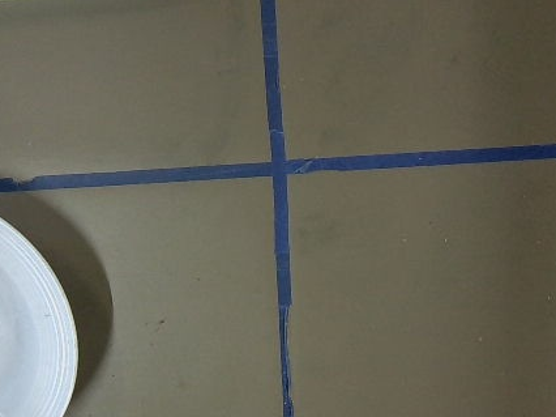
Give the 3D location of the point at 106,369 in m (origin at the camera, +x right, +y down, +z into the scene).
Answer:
(-0.132, 0.124, 0.461)

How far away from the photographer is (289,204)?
0.440m

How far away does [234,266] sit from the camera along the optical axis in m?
0.448

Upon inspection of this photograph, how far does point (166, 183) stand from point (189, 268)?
0.065 m

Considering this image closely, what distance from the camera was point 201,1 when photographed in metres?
0.416

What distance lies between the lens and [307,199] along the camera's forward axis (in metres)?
0.439

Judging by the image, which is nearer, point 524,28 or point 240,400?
point 524,28

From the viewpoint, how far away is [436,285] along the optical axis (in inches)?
17.75

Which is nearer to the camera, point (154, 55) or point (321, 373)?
point (154, 55)

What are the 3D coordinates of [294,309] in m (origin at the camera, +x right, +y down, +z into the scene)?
(0.012, 0.075, 0.453)

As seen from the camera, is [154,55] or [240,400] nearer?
[154,55]

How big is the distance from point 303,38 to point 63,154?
0.188m

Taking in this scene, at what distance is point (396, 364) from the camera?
461mm

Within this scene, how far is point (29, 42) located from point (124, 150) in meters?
0.097

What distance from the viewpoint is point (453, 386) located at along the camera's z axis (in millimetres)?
465

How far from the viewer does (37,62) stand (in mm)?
422

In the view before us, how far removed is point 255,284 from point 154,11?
0.672 ft

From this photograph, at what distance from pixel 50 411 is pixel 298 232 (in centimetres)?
22.1

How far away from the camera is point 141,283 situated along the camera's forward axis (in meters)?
0.449

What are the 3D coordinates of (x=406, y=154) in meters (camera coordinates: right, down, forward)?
(0.091, -0.038, 0.434)

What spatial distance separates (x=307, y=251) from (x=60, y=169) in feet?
0.617
